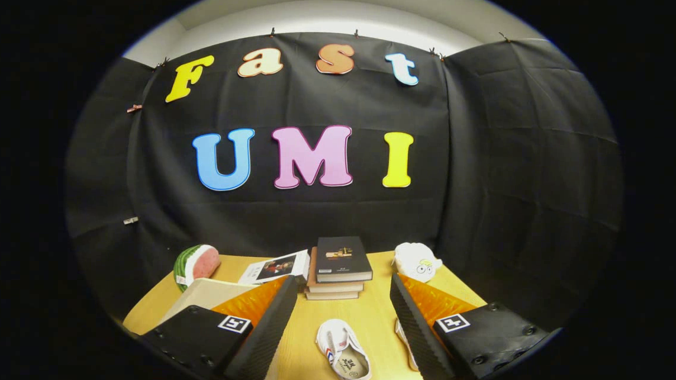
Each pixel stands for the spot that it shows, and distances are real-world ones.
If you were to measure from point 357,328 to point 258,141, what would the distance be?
91.8 cm

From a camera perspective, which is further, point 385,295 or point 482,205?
point 482,205

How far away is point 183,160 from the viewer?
77.4 cm

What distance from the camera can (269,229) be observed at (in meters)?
0.909

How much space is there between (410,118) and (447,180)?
476 mm

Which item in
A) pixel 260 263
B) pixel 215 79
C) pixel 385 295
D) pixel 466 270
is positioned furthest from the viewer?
pixel 466 270

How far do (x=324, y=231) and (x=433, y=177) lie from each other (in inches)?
27.33

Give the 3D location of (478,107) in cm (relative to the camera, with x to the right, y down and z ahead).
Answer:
(78.8, -55.6, 79.3)

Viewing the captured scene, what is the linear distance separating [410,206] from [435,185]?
8.29 inches

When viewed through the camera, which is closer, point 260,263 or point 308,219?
point 260,263

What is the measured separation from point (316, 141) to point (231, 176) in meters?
0.451

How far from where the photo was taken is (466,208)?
94.5cm

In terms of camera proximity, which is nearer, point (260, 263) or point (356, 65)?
point (260, 263)

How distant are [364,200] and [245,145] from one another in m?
0.664

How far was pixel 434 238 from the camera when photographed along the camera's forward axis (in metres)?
1.088

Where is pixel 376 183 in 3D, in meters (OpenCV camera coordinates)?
(0.194, -0.040, 0.960)

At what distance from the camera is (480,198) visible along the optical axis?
2.812 feet

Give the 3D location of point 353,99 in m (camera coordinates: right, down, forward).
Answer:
(0.069, -0.517, 0.871)

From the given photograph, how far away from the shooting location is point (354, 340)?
319mm

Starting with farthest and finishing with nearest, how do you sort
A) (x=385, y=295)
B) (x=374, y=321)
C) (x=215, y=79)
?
(x=215, y=79)
(x=385, y=295)
(x=374, y=321)

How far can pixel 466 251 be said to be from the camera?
0.918 metres

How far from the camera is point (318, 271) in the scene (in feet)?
1.665

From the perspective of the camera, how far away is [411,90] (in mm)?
907
